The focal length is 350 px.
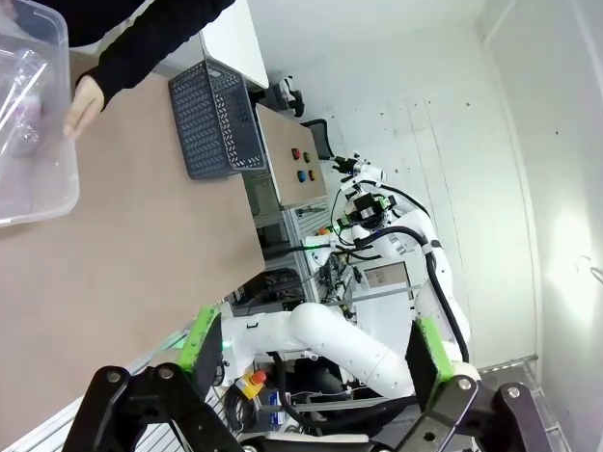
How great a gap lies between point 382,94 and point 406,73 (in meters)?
0.30

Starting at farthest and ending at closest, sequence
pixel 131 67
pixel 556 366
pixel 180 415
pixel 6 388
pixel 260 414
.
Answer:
1. pixel 556 366
2. pixel 260 414
3. pixel 131 67
4. pixel 6 388
5. pixel 180 415

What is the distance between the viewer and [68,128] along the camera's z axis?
0.44 m

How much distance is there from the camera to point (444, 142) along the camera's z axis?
2715mm

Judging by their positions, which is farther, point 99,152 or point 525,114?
point 525,114

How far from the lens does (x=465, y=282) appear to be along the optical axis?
275.0cm

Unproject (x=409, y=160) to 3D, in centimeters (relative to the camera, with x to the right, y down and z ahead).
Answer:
(90.3, -54.9, 279.9)

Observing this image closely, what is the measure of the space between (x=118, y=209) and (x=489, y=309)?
3.00 m

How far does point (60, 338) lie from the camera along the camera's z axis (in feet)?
1.40

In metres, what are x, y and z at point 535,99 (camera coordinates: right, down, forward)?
(1.776, -0.963, 2.114)

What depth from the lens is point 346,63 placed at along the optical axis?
2.87 meters

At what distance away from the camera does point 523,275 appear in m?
2.60

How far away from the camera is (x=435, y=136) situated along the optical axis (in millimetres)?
2729

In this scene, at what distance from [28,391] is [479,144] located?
10.230 feet

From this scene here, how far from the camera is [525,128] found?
2378 mm

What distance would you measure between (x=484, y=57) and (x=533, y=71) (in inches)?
25.64

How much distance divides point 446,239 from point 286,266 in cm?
167.9

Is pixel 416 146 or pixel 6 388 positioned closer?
pixel 6 388

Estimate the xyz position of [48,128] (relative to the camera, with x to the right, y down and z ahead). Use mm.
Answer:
(-405, -160, 445)

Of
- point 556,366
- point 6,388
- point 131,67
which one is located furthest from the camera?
point 556,366

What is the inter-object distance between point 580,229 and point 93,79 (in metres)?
2.63

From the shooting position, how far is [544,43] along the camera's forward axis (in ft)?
5.82

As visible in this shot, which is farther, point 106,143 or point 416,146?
point 416,146
